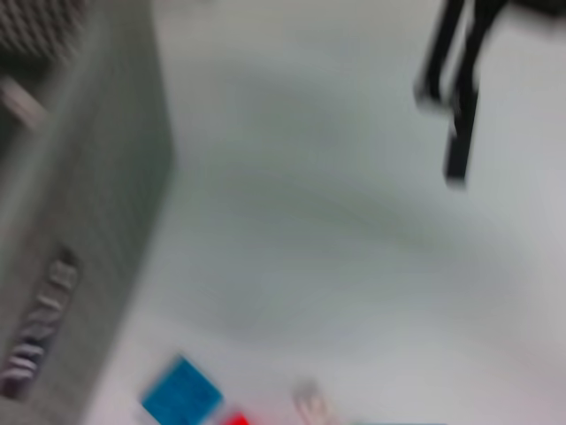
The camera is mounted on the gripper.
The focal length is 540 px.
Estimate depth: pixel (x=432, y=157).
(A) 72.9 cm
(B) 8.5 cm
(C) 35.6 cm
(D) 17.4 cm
(C)

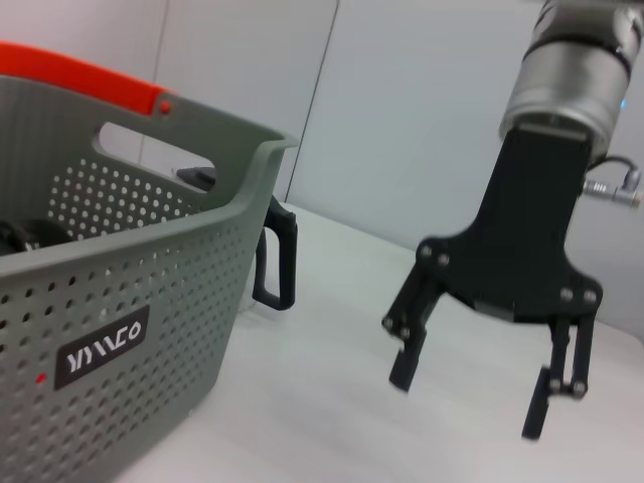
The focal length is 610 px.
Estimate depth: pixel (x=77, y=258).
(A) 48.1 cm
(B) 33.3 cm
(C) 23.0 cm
(C)

